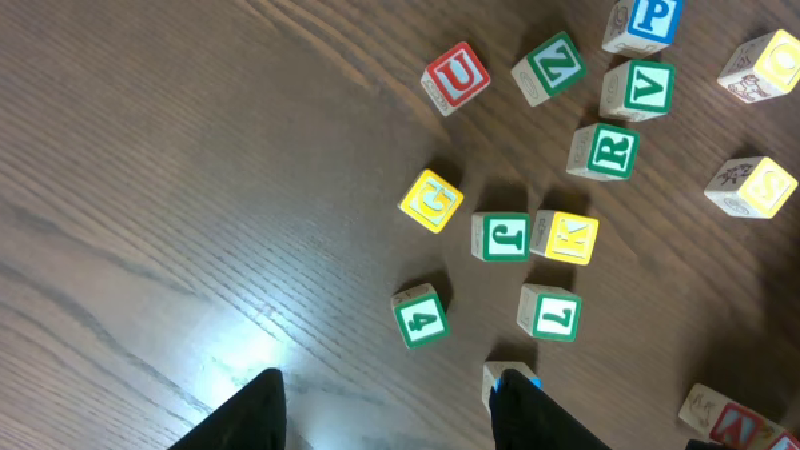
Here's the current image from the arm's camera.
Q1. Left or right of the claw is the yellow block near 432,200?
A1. right

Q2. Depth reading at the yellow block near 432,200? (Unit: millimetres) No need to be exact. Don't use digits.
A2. two hundred sixty-eight millimetres

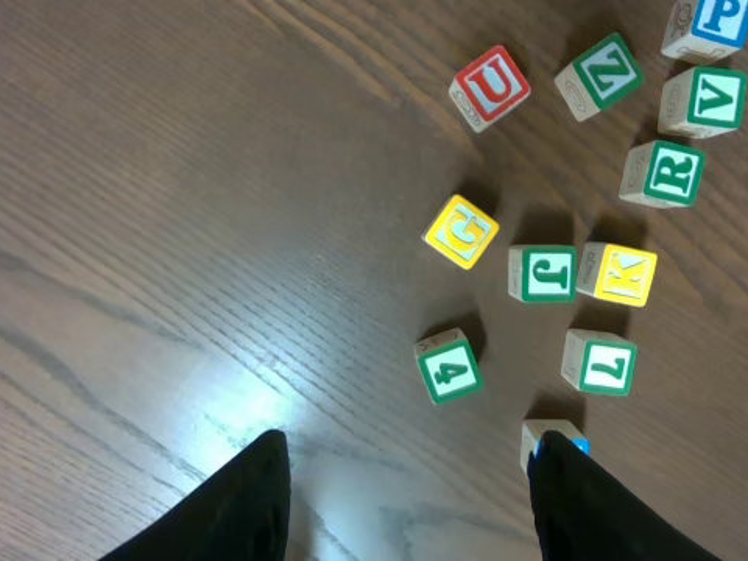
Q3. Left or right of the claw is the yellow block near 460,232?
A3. right

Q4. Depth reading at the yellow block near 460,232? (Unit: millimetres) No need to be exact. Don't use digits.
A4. two hundred sixty-eight millimetres

